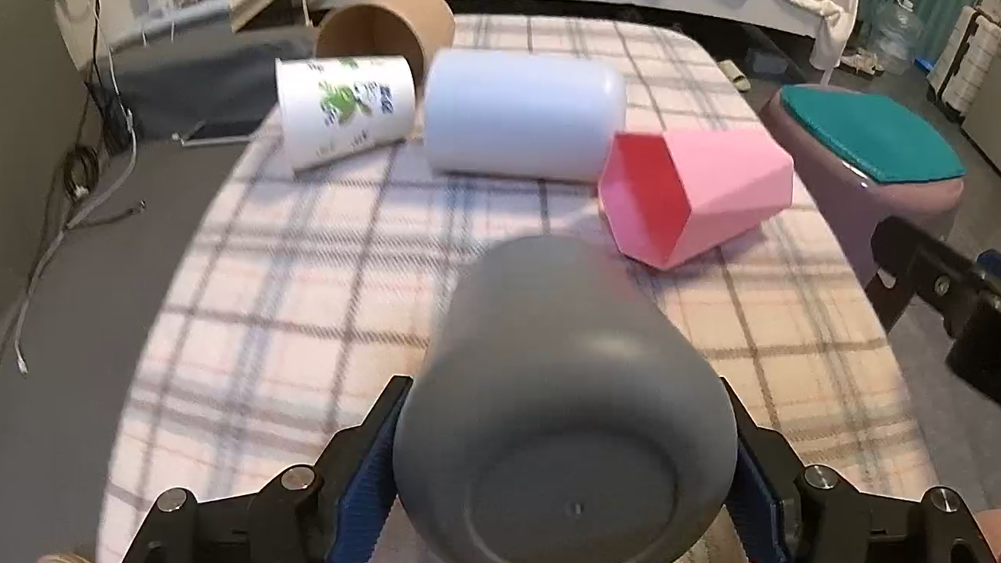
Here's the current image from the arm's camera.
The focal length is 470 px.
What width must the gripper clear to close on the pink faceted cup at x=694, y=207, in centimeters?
~5.8cm
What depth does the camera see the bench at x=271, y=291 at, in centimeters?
~20.1cm
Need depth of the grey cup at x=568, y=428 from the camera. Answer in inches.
~2.9in
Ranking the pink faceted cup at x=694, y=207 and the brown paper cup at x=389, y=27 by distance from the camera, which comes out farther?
The brown paper cup
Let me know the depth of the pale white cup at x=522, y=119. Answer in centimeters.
~22.7cm
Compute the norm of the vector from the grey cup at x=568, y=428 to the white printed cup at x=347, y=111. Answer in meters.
~0.230m
